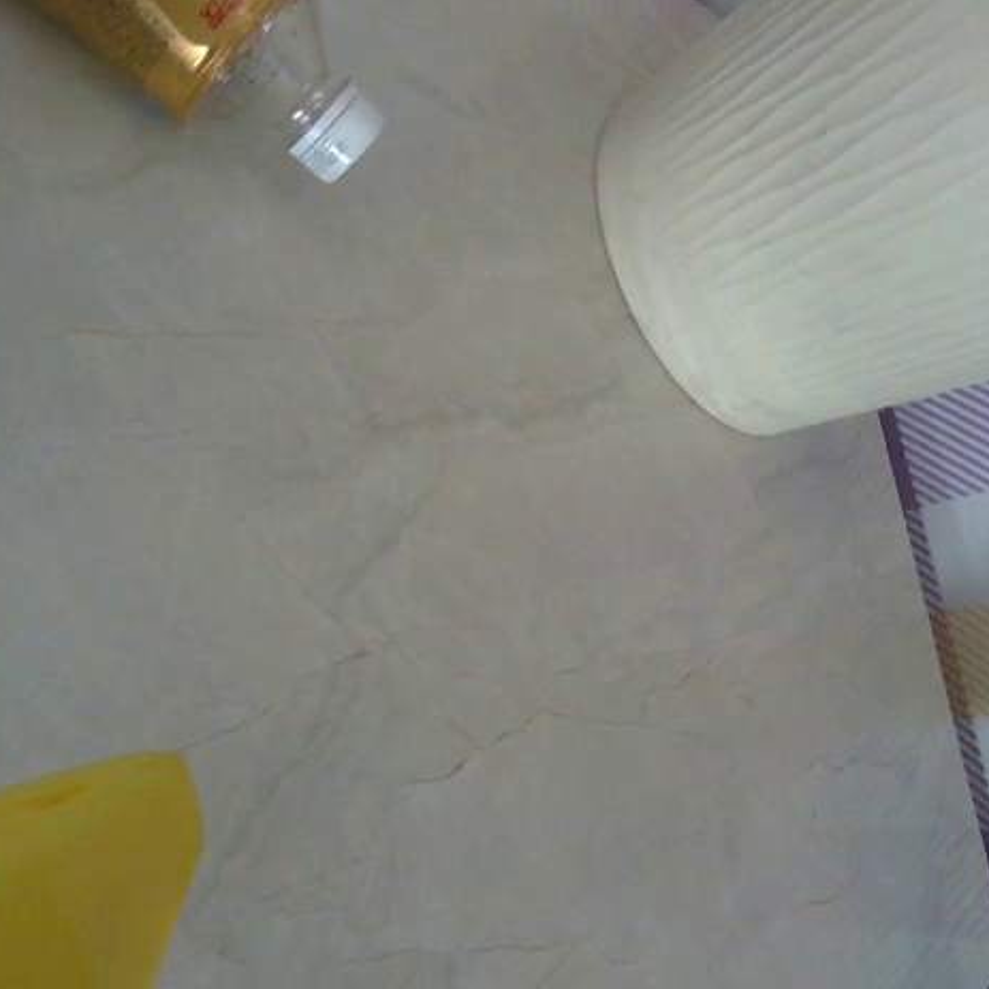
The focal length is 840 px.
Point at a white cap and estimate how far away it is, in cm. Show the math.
Position in the image: (349, 124)
Edges: (309, 170), (368, 103)
Span in pixels = sqrt((368 - 309)^2 + (170 - 103)^2) = 89 px
True span ≈ 2.9 cm
Distance from the camera = focal length * true span / span in pixels = 840 * 2.9 / 89 = 27.4 cm
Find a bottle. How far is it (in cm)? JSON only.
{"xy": [221, 39], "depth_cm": 23.4}
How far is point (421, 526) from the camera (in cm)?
30.6
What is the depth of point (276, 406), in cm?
27.4
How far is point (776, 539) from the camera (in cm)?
48.9
